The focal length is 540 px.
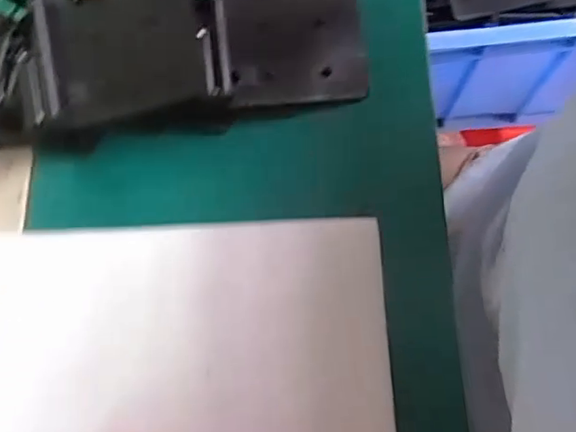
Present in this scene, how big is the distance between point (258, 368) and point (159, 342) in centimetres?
6.5

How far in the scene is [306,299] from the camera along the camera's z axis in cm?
35.9

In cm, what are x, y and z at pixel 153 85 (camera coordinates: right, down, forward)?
(-9.4, -8.9, 36.9)

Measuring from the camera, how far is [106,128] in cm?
38.3

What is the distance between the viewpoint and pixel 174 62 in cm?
37.7

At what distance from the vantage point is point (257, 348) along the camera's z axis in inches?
13.66

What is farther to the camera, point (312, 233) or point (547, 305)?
point (312, 233)

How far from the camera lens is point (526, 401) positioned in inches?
11.12

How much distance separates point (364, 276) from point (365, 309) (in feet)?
0.072

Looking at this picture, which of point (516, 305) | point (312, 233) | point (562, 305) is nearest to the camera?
point (562, 305)

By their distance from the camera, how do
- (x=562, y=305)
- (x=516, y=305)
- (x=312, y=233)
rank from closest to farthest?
1. (x=562, y=305)
2. (x=516, y=305)
3. (x=312, y=233)

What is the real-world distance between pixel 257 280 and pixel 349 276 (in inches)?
2.41

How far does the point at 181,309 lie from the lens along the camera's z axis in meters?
0.351

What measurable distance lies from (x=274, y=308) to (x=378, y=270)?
0.240ft

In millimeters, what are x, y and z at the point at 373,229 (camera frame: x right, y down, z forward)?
(56, 10, 365)

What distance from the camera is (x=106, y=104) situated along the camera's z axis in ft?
1.199

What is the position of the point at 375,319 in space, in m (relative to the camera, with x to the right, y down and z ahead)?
(0.056, 0.068, 0.356)

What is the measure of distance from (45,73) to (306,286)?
0.750 ft

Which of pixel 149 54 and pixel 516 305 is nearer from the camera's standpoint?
pixel 516 305

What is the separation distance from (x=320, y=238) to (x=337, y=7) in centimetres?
18.4

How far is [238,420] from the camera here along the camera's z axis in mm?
323

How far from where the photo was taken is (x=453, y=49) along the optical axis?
52.7 cm

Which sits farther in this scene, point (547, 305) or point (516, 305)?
point (516, 305)
